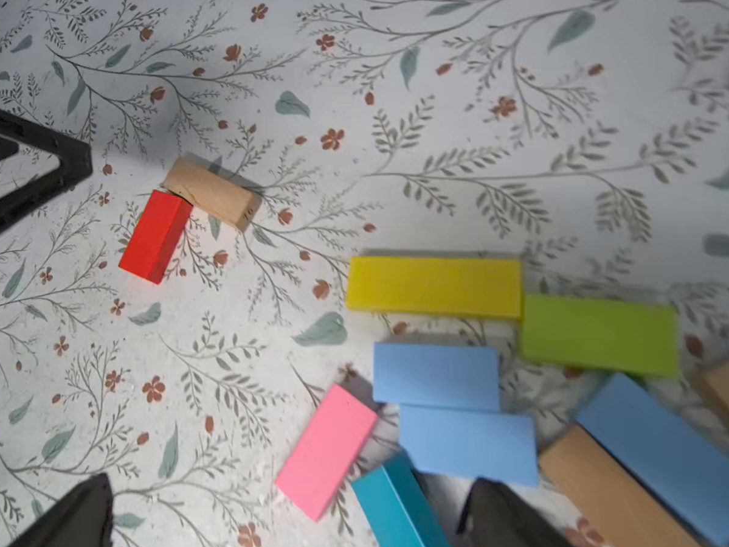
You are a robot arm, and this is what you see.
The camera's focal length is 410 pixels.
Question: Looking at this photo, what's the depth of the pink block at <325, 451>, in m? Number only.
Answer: 0.215

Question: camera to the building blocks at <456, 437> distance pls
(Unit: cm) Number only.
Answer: 20.9

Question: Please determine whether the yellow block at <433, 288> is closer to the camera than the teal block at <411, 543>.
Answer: No

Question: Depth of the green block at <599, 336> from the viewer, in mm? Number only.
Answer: 212

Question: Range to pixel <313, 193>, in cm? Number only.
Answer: 27.5

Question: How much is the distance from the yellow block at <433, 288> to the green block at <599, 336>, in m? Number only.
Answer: 0.077

